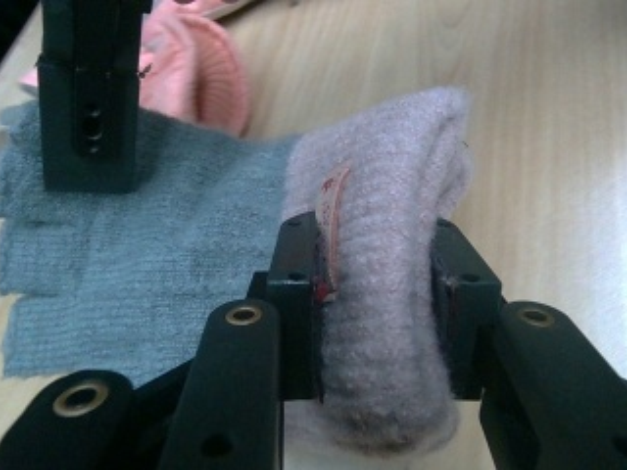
further back: the spot at (463, 224) or the spot at (273, 294): The spot at (463, 224).
the spot at (353, 380) to the spot at (467, 308) straight line: 1.0 inches.
distance from the spot at (349, 335) to the spot at (422, 404): 0.7 inches.
